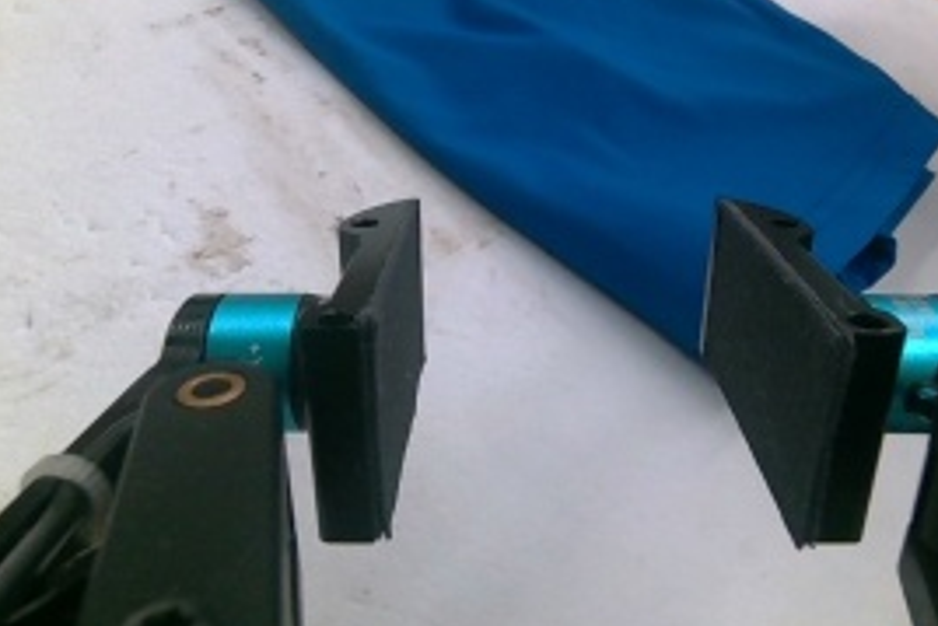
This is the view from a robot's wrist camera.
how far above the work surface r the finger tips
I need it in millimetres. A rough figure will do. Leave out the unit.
72

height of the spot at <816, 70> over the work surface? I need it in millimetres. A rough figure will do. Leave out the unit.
18

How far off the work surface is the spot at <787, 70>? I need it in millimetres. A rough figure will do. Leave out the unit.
15

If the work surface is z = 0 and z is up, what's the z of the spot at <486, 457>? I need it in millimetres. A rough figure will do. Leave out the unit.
0

